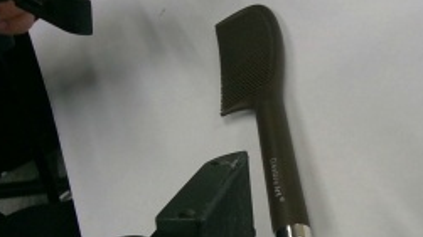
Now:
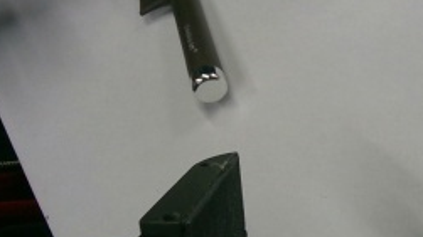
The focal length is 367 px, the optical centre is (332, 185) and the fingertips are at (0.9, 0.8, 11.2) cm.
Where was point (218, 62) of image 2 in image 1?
[305, 217]
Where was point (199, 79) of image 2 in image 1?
out of view
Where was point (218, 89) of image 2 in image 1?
out of view
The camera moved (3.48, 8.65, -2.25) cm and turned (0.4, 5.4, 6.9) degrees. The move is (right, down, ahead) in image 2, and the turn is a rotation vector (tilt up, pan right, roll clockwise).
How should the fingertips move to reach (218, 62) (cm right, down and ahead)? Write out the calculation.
Match in image 1: (305, 217)
Lens distortion: small
Corrected for the turn = (305, 217) rotated by (-0.4, -5.4, -6.9) degrees = (274, 225)
Shift in y = 225 − 62 = 163 px
Pixels from centre = 225 − 185 = 40 px
Depth = (focal length × move down − pixels from centre × move ahead) ÷ shift = (367 × 8.65 − 40 × (-2.25)) ÷ 163 = (3174.55 − (-90)) ÷ 163 = 3264.55 ÷ 163 = 20.0 cm
Right of the camera = (x − centre x) × depth ÷ focal length = (218 − 332) × 20.0 ÷ 367 = -6.2 cm
Down from the camera = (y − centre y) × depth ÷ focal length = (62 − 185) × 20.0 ÷ 367 = -6.7 cm
Offset = (right, down, depth) − fingertips = (-6.2, -6.7, 20.0) − (0.9, 0.8, 11.2) = (-7.1, -7.5, 8.8) cm
If I closed now, would that point be between the fingertips? no
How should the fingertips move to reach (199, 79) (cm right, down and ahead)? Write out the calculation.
Match in image 1: out of view, so can't triangulate
Depth ≈ 19.1 cm
Right of the camera = (x − centre x) × depth ÷ focal length = (199 − 332) × 19.1 ÷ 367 = -6.9 cm
Down from the camera = (y − centre y) × depth ÷ focal length = (79 − 185) × 19.1 ÷ 367 = -5.5 cm
Offset = (right, down, depth) − fingertips = (-6.9, -5.5, 19.1) − (0.9, 0.8, 11.2) = (-7.8, -6.3, 7.9) cm
If I closed now, would that point be between the fingertips? no
